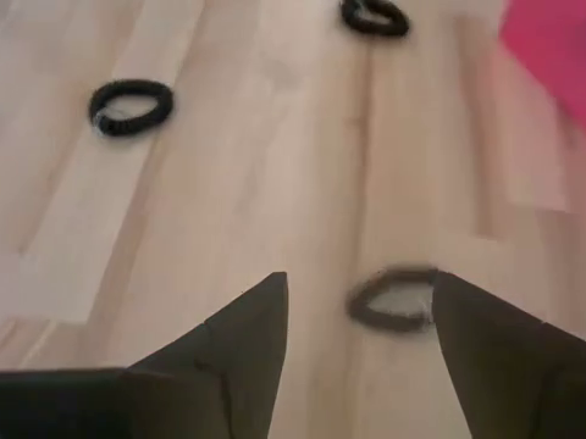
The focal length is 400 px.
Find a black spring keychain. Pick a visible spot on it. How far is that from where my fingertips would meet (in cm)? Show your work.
Where the fingertips would meet: pixel (365, 289), depth ~ 10.9 cm
Black spring keychain: pixel (392, 28), depth ~ 30.6 cm
Ahead = object depth - fingertip depth = 30.6 - 10.9 = 19.7 cm
Right of the fingertips ~ 4.0 cm
Down from the fingertips ~ -16.9 cm
Total distance = sqrt(ahead**2 + right**2 + down**2) = sqrt(19.7**2 + 4.0**2 + (-16.9)**2) = 26.3 cm
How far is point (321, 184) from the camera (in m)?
0.249
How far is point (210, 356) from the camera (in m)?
0.061
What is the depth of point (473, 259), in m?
0.234
